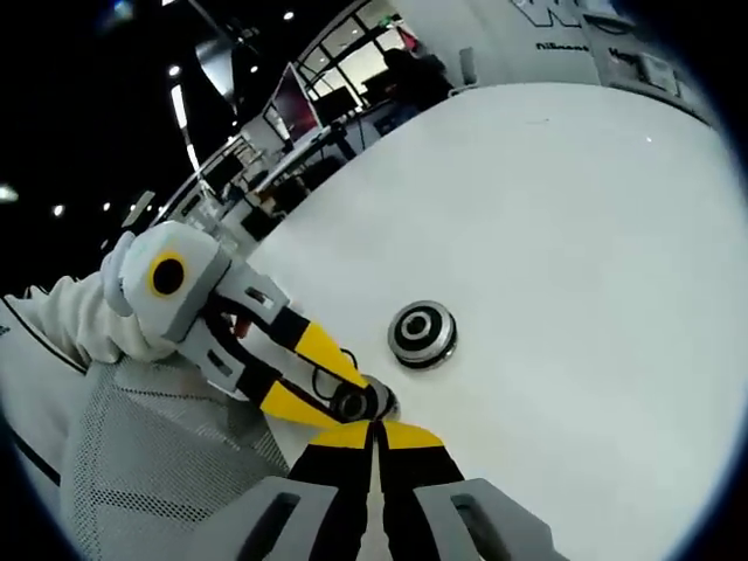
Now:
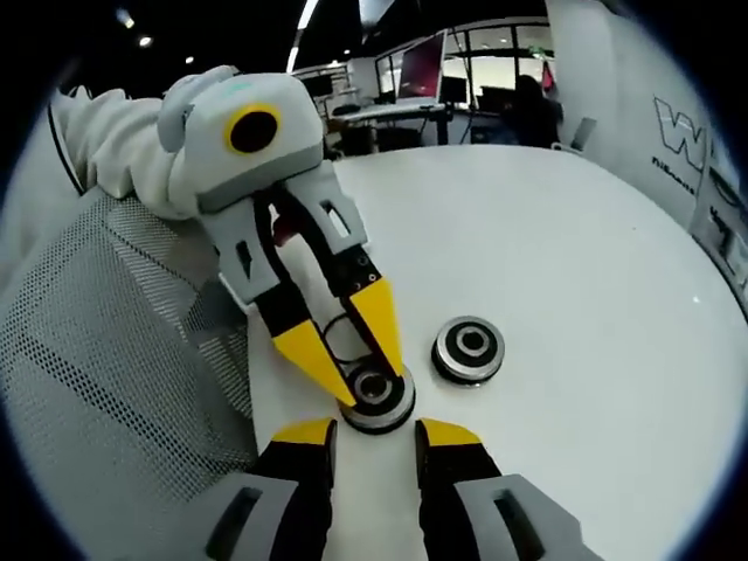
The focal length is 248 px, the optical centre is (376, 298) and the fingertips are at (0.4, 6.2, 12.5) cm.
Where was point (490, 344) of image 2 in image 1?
[432, 320]
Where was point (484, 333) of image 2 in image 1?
[425, 313]
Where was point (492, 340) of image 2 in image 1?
[434, 316]
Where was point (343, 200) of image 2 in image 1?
[260, 280]
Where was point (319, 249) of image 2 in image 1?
[263, 326]
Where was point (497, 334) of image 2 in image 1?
[438, 307]
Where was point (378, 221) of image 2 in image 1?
[314, 266]
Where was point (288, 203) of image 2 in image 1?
[226, 304]
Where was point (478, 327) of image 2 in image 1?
[419, 311]
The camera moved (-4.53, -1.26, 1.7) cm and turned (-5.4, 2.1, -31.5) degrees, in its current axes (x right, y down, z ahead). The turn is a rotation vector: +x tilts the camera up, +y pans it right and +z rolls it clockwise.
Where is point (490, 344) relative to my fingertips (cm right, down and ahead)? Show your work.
Same point in image 1: (432, 320)
Lens distortion: too large to triangulate
Depth ≈ 13.2 cm
Right of the camera ≈ 6.6 cm
Down from the camera ≈ 2.7 cm
Offset = (right, down, depth) − fingertips = (6.6, 2.7, 13.2) − (0.4, 6.2, 12.5) = (6.2, -3.5, 0.7) cm
Between the fingers? no
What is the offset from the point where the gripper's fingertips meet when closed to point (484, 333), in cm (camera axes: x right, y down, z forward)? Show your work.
Same point in image 1: (425, 313)
Lens distortion: too large to triangulate
Depth ≈ 13.5 cm
Right of the camera ≈ 6.3 cm
Down from the camera ≈ 2.1 cm
Offset = (right, down, depth) − fingertips = (6.3, 2.1, 13.5) − (0.4, 6.2, 12.5) = (5.9, -4.1, 1.0) cm
Between the fingers? no
